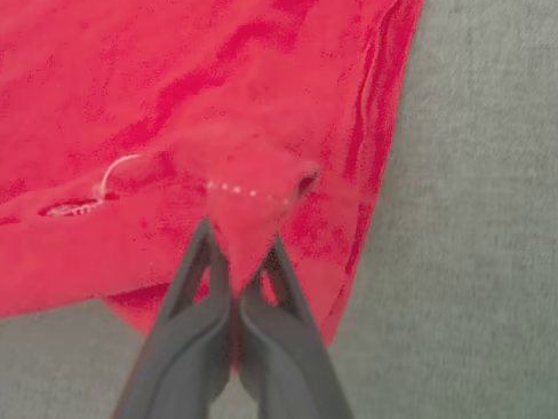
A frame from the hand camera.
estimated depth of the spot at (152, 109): 9 in
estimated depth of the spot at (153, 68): 9 in
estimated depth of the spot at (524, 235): 8 in
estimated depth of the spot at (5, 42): 10 in
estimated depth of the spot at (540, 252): 7 in
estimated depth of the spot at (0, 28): 11 in
